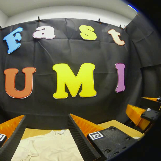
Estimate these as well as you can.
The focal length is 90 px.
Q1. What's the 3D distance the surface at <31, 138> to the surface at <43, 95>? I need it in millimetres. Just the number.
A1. 383

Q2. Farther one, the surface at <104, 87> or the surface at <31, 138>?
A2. surface at <104, 87>

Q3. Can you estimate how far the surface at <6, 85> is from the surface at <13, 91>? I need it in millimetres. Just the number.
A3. 103

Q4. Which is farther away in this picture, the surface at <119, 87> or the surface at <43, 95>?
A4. surface at <119, 87>

